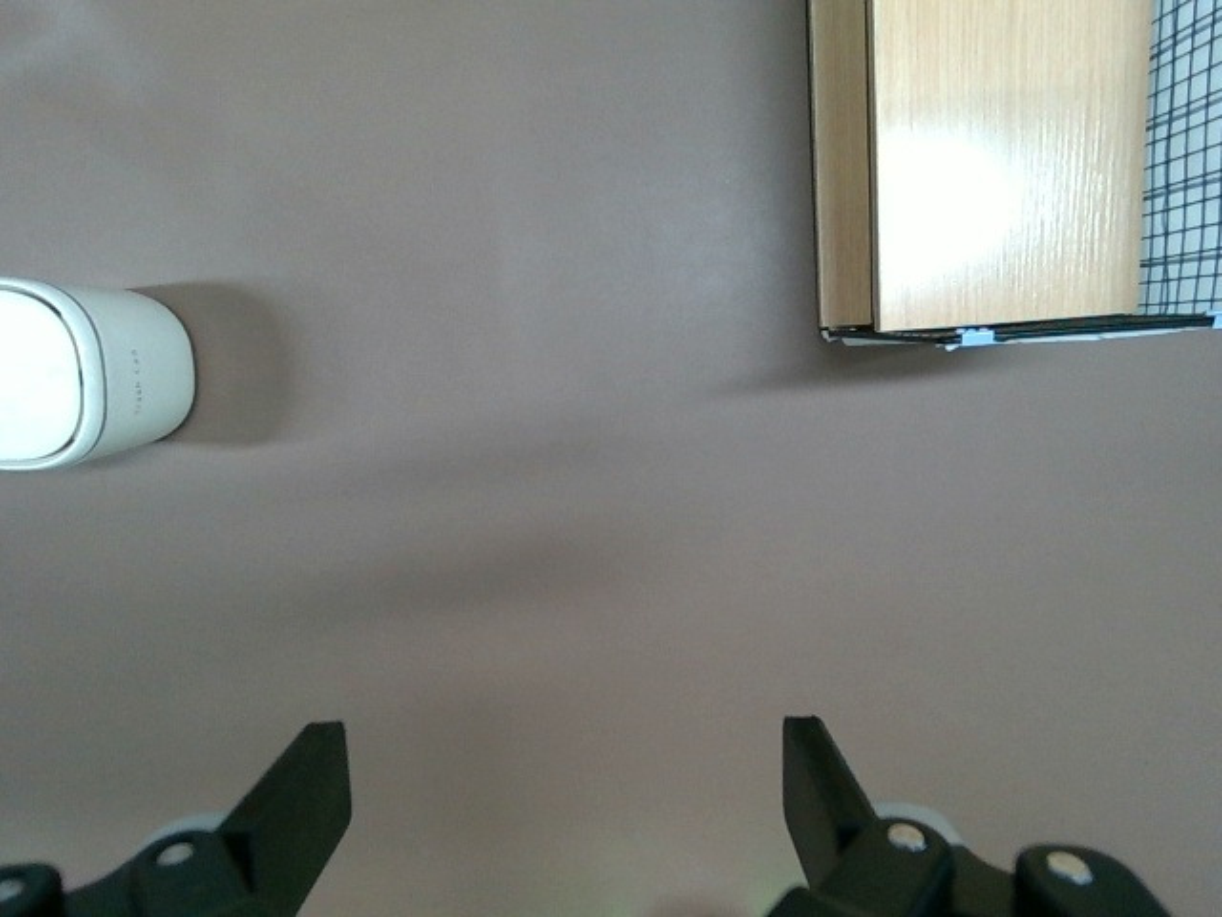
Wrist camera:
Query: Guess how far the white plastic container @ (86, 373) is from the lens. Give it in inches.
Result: That's 19.2 inches.
